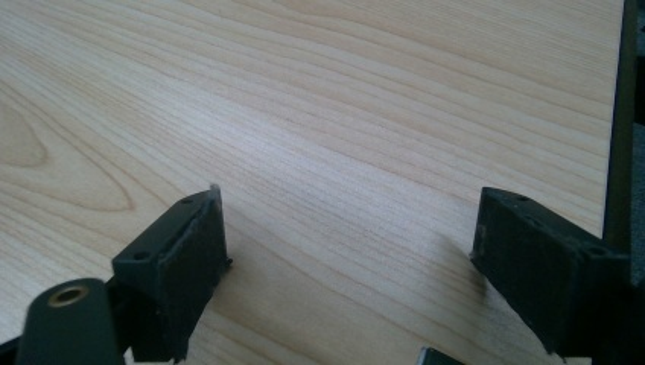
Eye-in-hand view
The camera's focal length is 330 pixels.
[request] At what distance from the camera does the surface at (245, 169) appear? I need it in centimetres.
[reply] 13.5 cm
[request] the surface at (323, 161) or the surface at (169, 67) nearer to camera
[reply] the surface at (323, 161)
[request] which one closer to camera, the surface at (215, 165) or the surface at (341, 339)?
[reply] the surface at (341, 339)
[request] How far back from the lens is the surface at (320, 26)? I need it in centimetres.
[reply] 18.0 cm
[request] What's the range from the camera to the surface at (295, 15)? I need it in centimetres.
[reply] 18.3 cm
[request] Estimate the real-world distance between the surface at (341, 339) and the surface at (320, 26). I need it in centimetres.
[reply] 15.5 cm
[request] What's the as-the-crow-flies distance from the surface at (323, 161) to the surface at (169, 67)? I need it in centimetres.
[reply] 9.2 cm
